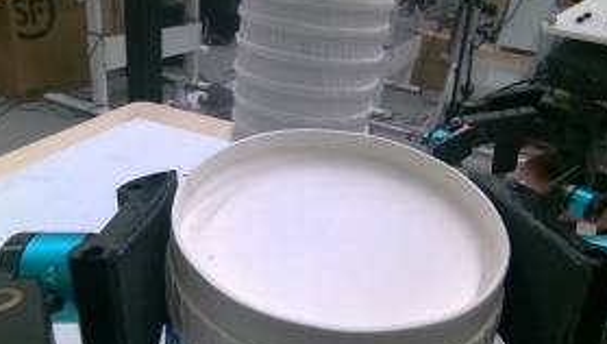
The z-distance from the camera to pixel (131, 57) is 140.5 centimetres.
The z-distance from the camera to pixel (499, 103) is 33.8 centimetres.
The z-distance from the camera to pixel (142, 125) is 64.9 centimetres.
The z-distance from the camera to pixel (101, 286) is 6.8 centimetres.
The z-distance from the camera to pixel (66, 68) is 250.1 centimetres.
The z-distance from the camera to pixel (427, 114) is 299.0 centimetres.
